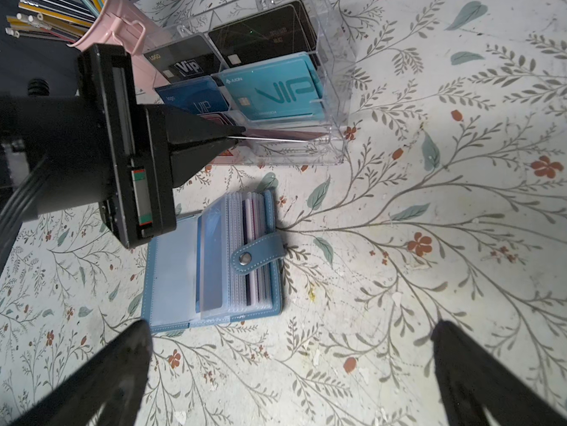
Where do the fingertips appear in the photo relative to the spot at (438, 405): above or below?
Above
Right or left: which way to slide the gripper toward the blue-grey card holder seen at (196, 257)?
Left
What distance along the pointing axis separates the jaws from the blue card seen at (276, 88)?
Roughly 185 mm
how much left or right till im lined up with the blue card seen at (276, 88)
Left 12 mm
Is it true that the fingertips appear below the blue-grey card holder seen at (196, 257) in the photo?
Yes
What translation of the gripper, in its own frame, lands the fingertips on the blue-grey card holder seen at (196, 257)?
Left 94 mm, down 110 mm and forward 159 mm
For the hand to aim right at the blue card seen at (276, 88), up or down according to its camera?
Up
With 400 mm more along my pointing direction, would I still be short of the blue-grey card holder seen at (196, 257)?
No
